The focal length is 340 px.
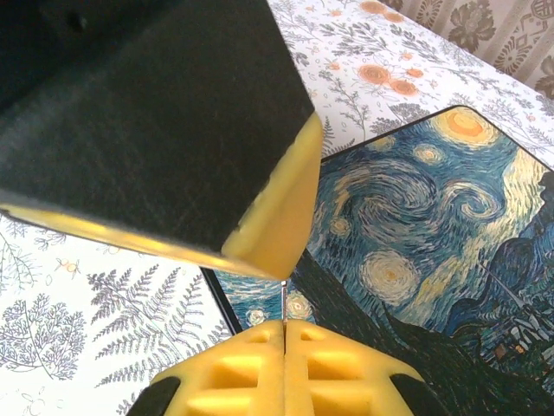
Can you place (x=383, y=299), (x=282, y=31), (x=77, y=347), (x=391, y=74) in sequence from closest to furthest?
(x=383, y=299)
(x=77, y=347)
(x=391, y=74)
(x=282, y=31)

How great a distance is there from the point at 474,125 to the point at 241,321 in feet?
0.74

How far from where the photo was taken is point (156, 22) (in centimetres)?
4.8

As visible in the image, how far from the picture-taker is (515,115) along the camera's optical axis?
0.40 m

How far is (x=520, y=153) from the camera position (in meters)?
0.24

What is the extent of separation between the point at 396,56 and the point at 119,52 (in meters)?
0.49

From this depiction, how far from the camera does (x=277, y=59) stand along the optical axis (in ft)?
0.20

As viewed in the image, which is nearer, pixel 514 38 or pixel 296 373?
pixel 296 373

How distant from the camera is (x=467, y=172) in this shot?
0.748ft

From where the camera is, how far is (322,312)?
0.17 m

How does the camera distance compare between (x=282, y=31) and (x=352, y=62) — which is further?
(x=282, y=31)

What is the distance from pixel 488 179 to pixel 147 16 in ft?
0.78

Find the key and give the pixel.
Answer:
(284,305)

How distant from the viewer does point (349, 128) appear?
0.37 meters

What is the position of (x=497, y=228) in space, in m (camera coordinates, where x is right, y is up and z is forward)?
(0.133, -0.013, 0.204)

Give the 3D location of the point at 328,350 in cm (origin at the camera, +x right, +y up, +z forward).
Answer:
(1.1, -3.1, 7.2)

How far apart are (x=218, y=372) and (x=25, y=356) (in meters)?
0.23

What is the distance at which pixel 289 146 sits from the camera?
0.06 metres
